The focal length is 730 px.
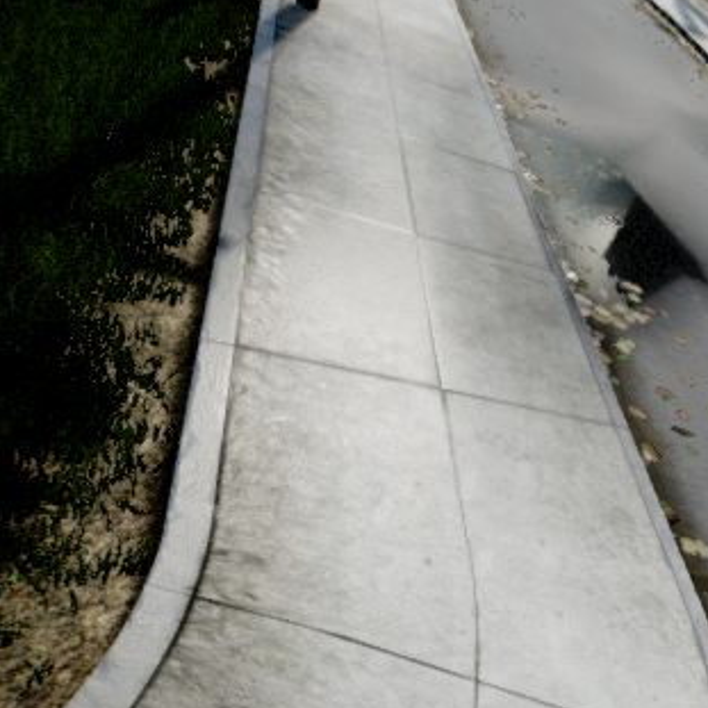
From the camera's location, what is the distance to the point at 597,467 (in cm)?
460

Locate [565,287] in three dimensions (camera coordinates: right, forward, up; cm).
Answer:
(188, 628, 57)

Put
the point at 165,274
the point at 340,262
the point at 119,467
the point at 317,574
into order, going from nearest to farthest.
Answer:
the point at 317,574
the point at 119,467
the point at 165,274
the point at 340,262

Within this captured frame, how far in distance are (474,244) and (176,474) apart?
365 centimetres

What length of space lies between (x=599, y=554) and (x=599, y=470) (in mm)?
709

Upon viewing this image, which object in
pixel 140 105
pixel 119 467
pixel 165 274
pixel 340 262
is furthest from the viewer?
pixel 140 105

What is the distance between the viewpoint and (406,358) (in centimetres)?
484

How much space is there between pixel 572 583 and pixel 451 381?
1.56 metres

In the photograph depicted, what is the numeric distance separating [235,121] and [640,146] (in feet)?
22.4

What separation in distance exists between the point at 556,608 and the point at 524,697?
57 cm

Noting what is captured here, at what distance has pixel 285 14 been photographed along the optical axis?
9.02m

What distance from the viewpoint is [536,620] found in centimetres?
357

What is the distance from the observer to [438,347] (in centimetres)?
504

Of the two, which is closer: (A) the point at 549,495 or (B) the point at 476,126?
(A) the point at 549,495

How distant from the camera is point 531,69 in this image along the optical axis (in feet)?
38.6

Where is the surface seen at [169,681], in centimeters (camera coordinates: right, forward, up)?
(-71, 287, -128)

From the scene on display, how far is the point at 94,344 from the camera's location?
13.5 feet

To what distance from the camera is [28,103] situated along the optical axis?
5.77m

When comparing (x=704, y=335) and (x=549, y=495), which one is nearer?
(x=549, y=495)

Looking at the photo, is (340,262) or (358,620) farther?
(340,262)

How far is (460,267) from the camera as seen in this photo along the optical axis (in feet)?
19.5

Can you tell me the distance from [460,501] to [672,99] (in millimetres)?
12535

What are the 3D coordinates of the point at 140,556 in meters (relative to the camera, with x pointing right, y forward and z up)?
(-0.93, 3.29, -0.90)
